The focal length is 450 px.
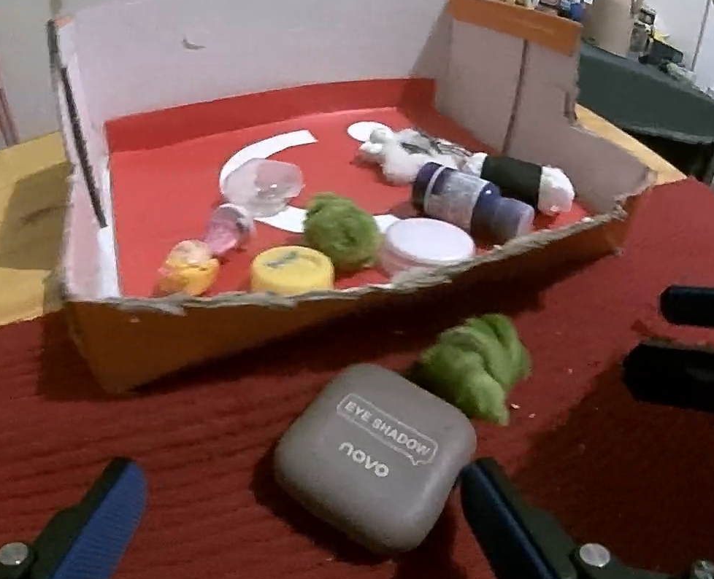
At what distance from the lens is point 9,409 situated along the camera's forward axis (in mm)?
127

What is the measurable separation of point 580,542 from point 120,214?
25.6cm

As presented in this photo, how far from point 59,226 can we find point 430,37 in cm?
30.1

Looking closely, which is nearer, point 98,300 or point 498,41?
point 98,300

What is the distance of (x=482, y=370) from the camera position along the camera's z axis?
13.8 centimetres

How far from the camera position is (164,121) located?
27.1 centimetres

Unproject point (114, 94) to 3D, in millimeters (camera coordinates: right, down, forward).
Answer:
(-152, -133, 245)

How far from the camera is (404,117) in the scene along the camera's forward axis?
1.114 ft

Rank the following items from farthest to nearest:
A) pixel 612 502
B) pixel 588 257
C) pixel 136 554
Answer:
1. pixel 588 257
2. pixel 612 502
3. pixel 136 554

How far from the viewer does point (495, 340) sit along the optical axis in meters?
0.14

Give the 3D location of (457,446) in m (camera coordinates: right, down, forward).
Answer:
(0.029, 0.043, 0.117)

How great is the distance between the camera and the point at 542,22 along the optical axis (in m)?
0.25

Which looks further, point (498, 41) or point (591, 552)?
point (498, 41)

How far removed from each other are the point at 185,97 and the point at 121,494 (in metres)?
0.27

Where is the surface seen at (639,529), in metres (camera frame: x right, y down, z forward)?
(0.102, 0.078, 0.118)

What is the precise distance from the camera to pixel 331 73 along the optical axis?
30.9 cm

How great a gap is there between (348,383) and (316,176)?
161mm

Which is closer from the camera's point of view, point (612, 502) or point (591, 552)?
point (591, 552)

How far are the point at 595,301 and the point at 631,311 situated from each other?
24 millimetres

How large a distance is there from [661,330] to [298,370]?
186 mm

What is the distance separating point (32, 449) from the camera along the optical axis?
117 millimetres

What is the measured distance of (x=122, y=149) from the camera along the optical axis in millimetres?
266

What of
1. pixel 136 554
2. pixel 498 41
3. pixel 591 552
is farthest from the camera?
pixel 498 41
